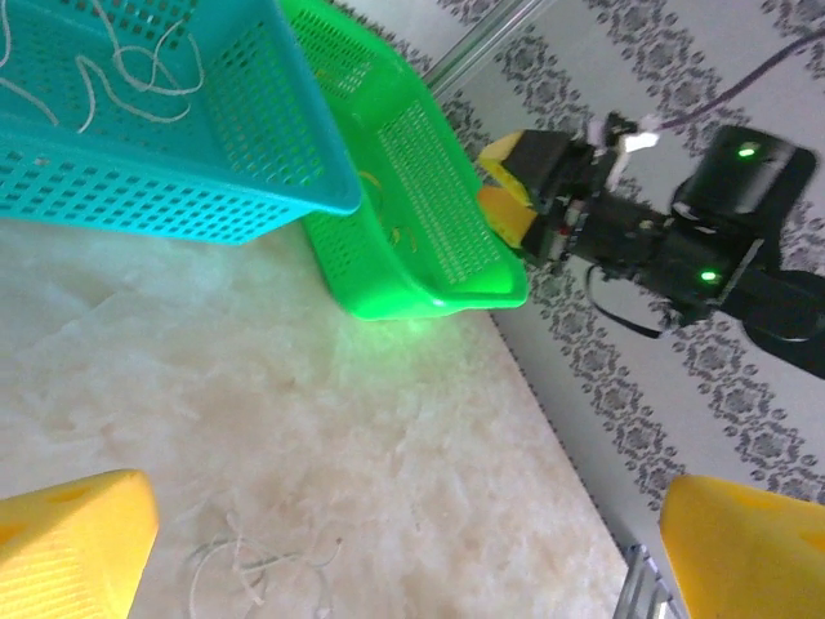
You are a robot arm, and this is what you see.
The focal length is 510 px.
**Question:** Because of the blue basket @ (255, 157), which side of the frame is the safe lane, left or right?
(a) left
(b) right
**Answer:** b

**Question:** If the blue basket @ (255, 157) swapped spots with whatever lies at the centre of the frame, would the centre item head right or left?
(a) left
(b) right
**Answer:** a

